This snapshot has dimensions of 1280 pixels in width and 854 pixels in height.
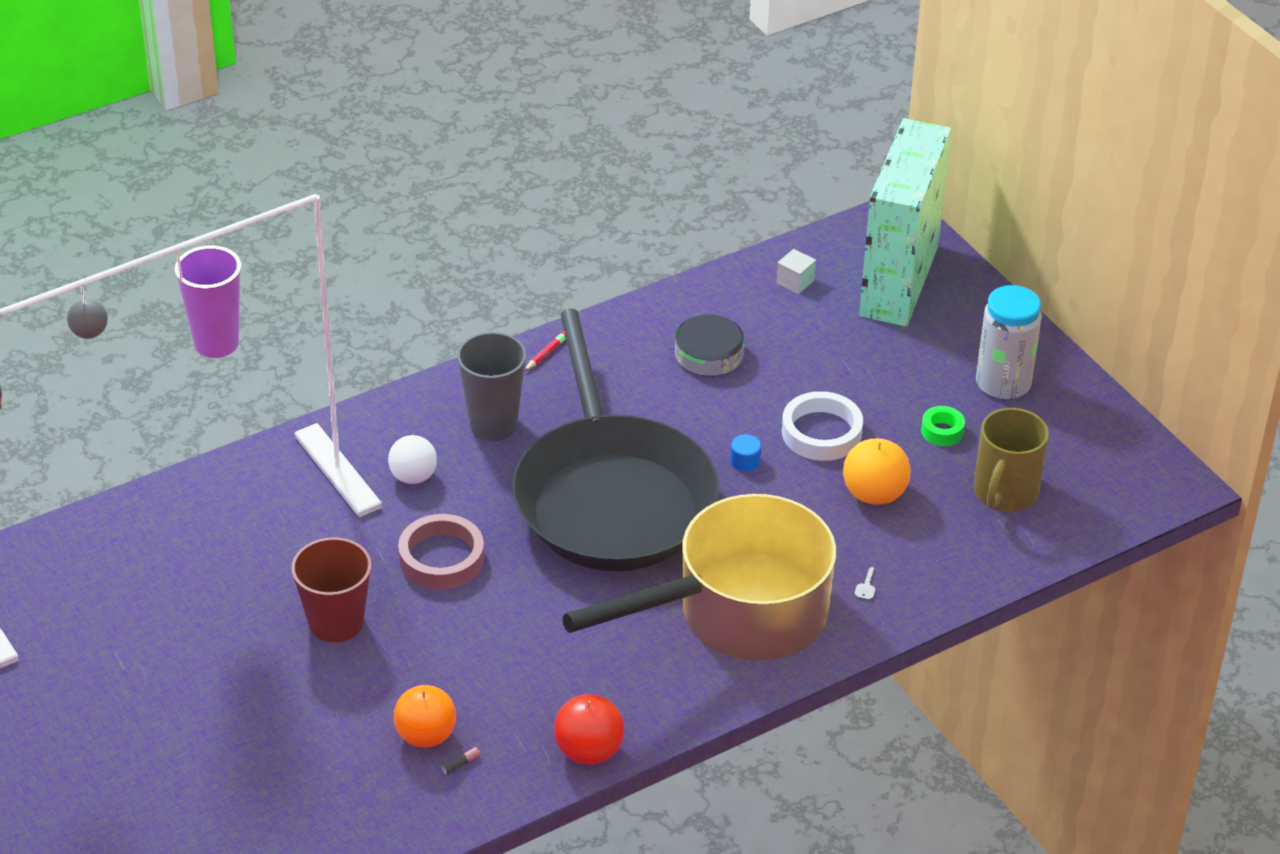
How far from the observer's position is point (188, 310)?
9.990 ft

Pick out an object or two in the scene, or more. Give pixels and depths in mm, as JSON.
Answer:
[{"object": "cup", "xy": [333, 587], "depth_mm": 3162}]

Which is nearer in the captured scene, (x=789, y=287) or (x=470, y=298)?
(x=789, y=287)

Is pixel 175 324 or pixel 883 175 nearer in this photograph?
pixel 883 175

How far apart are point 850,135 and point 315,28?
108.7 cm

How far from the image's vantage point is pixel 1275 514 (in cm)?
458.6

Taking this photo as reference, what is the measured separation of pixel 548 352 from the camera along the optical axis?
3487 millimetres

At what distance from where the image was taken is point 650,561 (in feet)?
10.528

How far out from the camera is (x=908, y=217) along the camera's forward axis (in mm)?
3428

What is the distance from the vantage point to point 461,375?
10.906ft

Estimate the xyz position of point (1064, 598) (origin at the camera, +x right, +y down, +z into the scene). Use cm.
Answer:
(56.9, 23.0, 377.2)

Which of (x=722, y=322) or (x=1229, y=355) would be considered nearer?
(x=1229, y=355)

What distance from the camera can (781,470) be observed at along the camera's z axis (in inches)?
131.85

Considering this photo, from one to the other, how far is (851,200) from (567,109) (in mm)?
591

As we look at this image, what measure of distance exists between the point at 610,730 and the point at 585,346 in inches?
24.00

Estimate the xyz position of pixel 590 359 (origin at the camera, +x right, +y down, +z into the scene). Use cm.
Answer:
(-6.1, -8.4, 348.9)

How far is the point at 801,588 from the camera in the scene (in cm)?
320.2

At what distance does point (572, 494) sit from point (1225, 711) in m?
1.412
